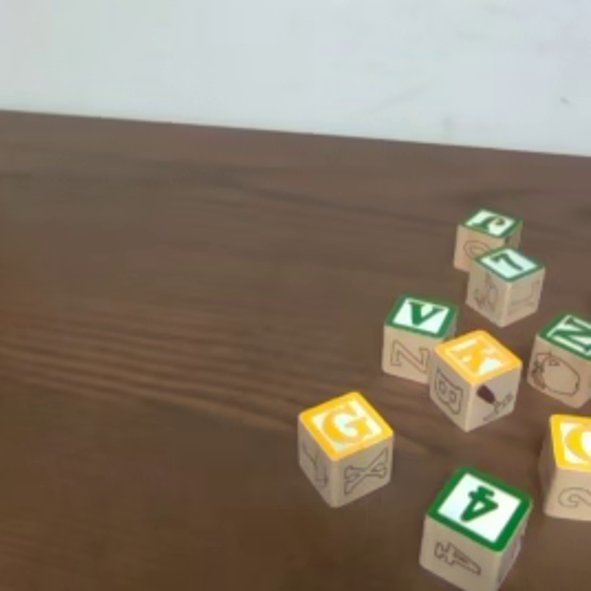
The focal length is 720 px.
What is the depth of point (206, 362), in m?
0.375
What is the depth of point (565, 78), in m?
0.557
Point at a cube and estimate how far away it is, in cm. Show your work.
Pixel: (477, 519)
Opposite edges: (449, 581), (498, 482)
Size in the image = √((498 - 449)² + (581 - 482)²) = 110 px
Physical size ≈ 4.1 cm
Depth = focal length · physical size / size in the image = 720 · 4.1 / 110 = 26.8 cm
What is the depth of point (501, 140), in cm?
59.7
